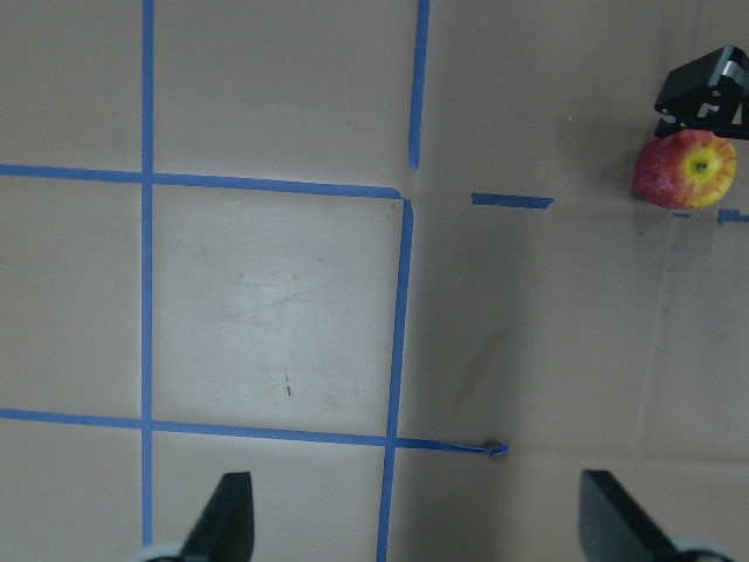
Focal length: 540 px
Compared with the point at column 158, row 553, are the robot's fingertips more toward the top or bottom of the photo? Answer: Top.
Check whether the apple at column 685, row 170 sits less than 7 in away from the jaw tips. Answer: Nope.
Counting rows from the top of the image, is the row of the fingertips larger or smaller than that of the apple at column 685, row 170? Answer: Larger.
